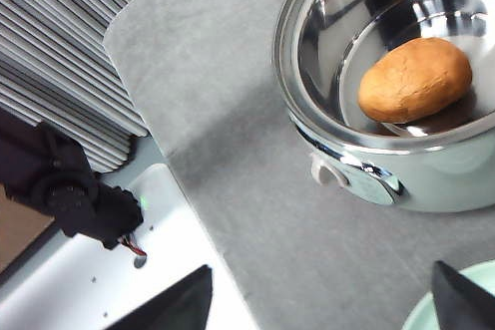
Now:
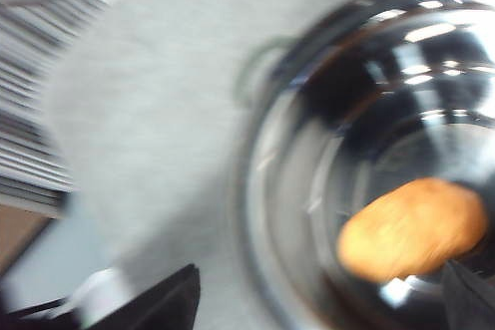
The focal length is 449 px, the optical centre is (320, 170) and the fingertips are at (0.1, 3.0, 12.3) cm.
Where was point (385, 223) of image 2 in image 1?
[394, 65]
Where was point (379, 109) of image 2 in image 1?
[399, 12]
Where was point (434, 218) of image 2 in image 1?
[430, 58]
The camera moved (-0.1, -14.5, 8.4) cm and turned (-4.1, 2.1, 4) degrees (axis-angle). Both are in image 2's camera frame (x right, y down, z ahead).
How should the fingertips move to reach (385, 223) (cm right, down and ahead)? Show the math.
Same point in image 1: (394, 65)
Lens distortion: small
Corrected for the turn = (394, 65) rotated by (4.1, -2.1, -4) degrees = (370, 27)
Shift in y = 27 - 223 = -196 px
Pixels from centre = 27 - 170 = -143 px
Depth = (focal length * move down - pixels from centre * move ahead) / shift = (449 * (-14.5) - (-143) * 8.4) / (-196) = (-6510.5 - (-1201.2)) / (-196) = -5309.3 / (-196) = 27.1 cm
Right of the camera = (x - centre x) * depth / focal length = (385 - 320) * 27.1 / 449 = 3.9 cm
Down from the camera = (y - centre y) * depth / focal length = (223 - 170) * 27.1 / 449 = 3.2 cm
Offset = (right, down, depth) - fingertips = (3.9, 3.2, 27.1) - (0.1, 3.0, 12.3) = (3.8, 0.2, 14.8) cm
Would closing now pinch that exact spot? no
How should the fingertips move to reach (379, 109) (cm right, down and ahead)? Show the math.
Same point in image 1: (399, 12)
Lens distortion: small
Corrected for the turn = (399, 12) rotated by (4.1, -2.1, -4) degrees = (372, -29)
Shift in y = -29 - 109 = -138 px
Pixels from centre = -29 - 170 = -199 px
Depth = (focal length * move down - pixels from centre * move ahead) / shift = (449 * (-14.5) - (-199) * 8.4) / (-138) = (-6510.5 - (-1671.6)) / (-138) = -4838.9 / (-138) = 35.1 cm
Right of the camera = (x - centre x) * depth / focal length = (379 - 320) * 35.1 / 449 = 4.6 cm
Down from the camera = (y - centre y) * depth / focal length = (109 - 170) * 35.1 / 449 = -4.8 cm
Offset = (right, down, depth) - fingertips = (4.6, -4.8, 35.1) - (0.1, 3.0, 12.3) = (4.5, -7.8, 22.8) cm
Would closing now pinch that exact spot? no
